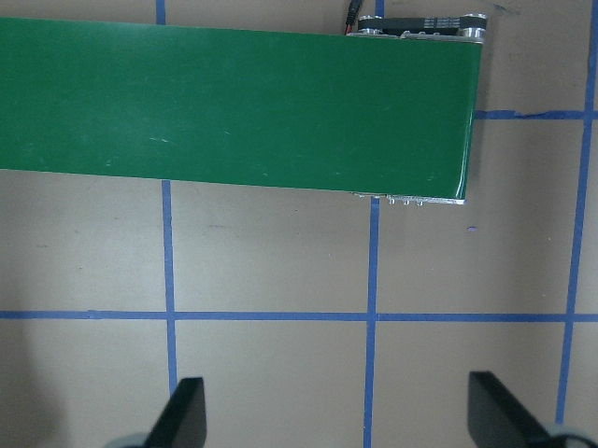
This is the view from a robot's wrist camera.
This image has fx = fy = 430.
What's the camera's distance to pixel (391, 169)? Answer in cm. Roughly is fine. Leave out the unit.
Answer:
43
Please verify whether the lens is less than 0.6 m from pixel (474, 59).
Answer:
yes
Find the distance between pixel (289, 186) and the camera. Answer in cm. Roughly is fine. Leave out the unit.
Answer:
44
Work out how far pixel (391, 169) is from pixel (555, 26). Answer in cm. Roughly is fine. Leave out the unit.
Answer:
26
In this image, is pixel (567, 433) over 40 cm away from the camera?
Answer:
yes
